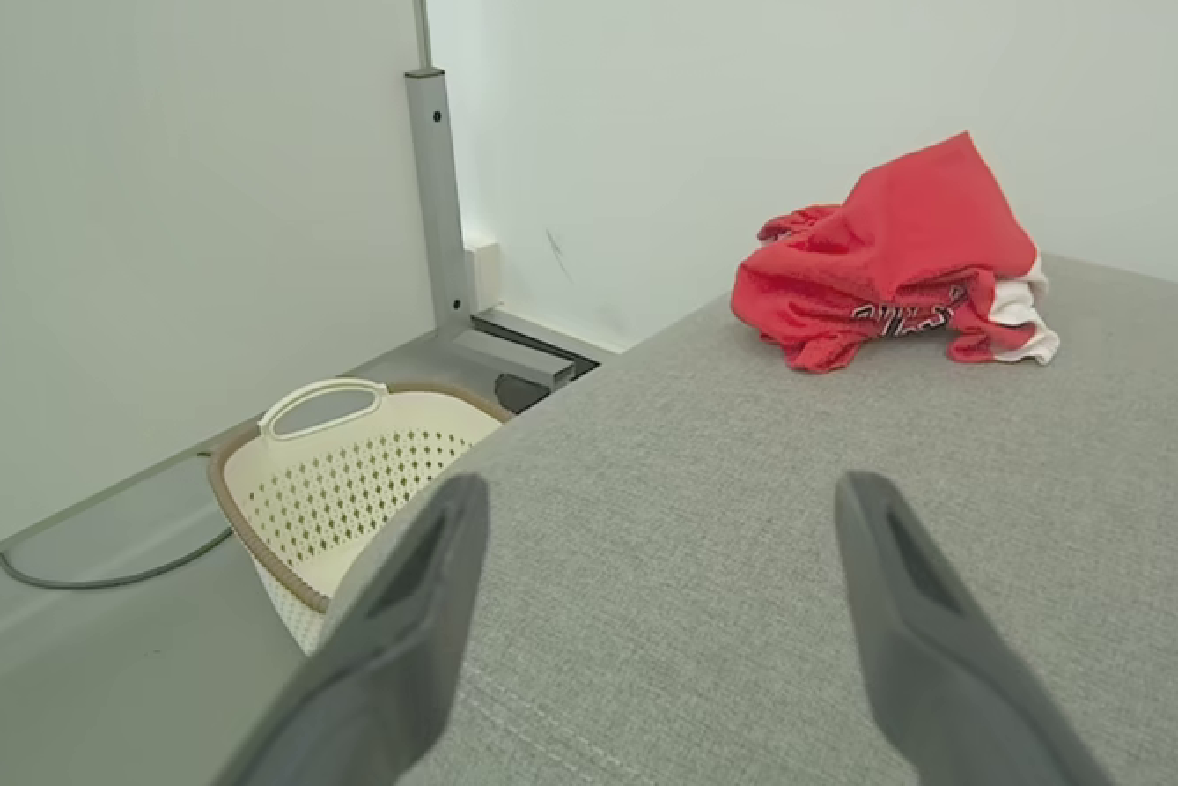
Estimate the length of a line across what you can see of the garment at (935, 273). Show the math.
True size ≈ 13.9 cm
Edge pixels: (764, 340), (1030, 237)
Size in pixels = sqrt((1030 - 764)^2 + (340 - 237)^2) = 285 px
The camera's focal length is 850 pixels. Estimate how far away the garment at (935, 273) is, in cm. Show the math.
Depth = focal length * true size / size in pixels = 850 * 13.9 / 285 = 41.5 cm
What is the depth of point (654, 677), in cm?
27.4
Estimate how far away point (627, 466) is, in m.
0.36
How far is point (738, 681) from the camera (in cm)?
26.9
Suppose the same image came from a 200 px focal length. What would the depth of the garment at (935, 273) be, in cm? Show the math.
Depth = focal length * true size / size in pixels = 200 * 13.9 / 285 = 9.8 cm
